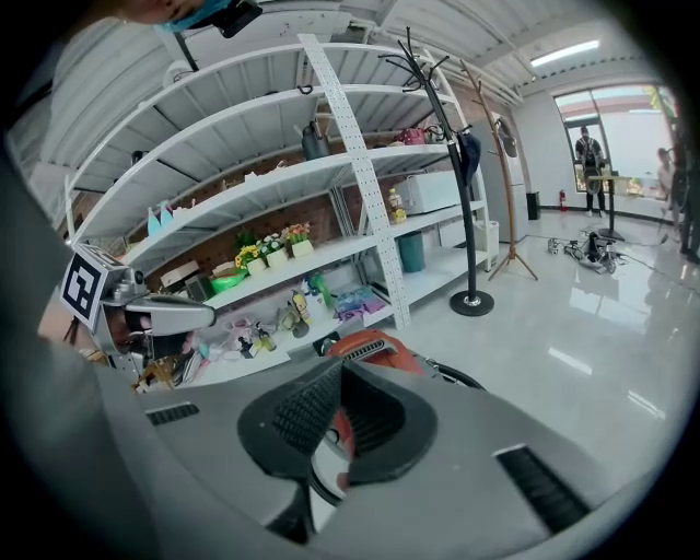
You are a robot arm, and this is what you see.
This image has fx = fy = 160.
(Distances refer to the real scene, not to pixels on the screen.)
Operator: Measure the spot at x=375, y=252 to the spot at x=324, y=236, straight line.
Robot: 49.3 cm.
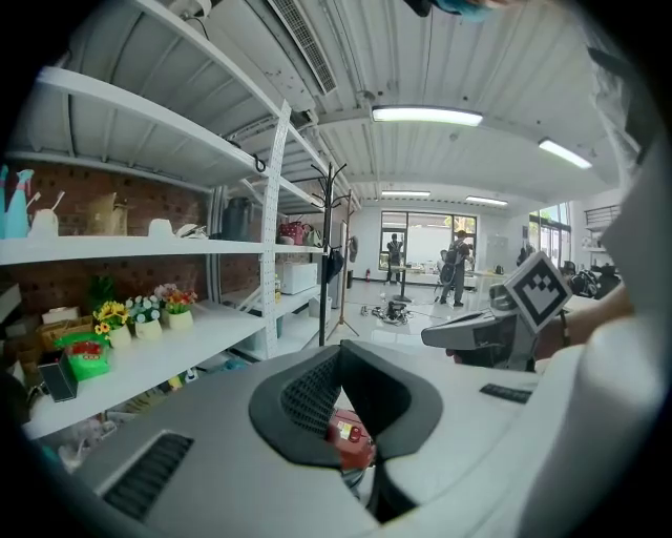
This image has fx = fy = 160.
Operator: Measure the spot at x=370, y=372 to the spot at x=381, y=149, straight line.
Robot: 327.0 cm.
